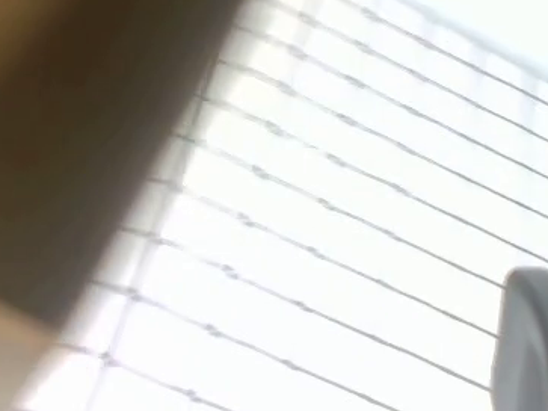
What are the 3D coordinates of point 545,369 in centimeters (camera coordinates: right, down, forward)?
(2.5, 1.5, 8.7)

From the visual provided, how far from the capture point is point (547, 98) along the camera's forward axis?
0.756m

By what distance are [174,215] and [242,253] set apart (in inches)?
1.80

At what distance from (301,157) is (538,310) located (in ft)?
1.644

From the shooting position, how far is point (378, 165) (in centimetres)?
62.8

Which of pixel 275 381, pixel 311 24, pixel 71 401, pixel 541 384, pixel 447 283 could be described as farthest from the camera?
pixel 311 24

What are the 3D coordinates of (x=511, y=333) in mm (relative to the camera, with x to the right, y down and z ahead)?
(28, 15, 112)

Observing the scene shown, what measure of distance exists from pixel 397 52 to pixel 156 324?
32.8cm

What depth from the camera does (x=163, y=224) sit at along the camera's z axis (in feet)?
1.715

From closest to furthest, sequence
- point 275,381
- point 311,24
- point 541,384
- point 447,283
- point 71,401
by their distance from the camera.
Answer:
point 541,384, point 71,401, point 275,381, point 447,283, point 311,24

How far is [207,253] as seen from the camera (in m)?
0.525

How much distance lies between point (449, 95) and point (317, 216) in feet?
0.620

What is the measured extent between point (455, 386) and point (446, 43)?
1.002 ft

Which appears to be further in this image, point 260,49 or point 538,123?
point 538,123

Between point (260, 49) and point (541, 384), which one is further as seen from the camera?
point (260, 49)

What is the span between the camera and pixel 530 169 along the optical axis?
69.5cm

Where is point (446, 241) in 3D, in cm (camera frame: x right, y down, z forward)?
(11.3, 2.3, 61.5)

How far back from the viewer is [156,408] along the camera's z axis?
0.460 metres

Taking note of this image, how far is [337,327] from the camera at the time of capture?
537 mm

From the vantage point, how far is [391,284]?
0.573 meters

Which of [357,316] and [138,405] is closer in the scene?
[138,405]

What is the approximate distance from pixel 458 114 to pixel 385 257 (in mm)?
167

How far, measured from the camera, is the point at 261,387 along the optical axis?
49.2cm
